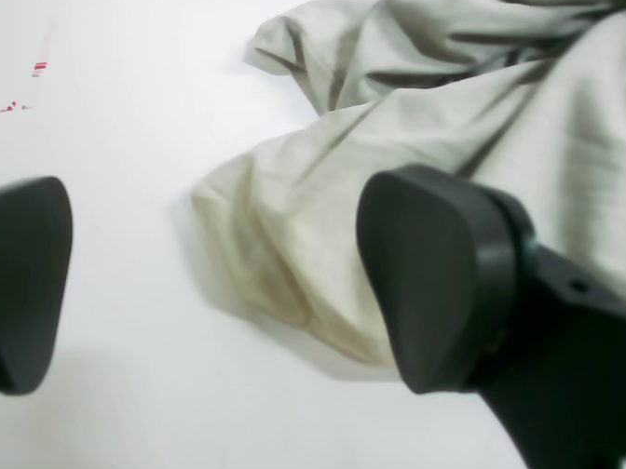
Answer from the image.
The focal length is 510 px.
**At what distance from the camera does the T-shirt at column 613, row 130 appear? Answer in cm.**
Approximately 18.6 cm.

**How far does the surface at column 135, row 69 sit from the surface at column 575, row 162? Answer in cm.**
Approximately 23.4 cm.

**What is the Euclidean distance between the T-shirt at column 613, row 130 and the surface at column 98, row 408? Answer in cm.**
Approximately 22.0 cm.

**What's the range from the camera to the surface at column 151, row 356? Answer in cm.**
Approximately 21.1 cm.

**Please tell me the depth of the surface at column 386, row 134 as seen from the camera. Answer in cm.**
Approximately 19.5 cm.

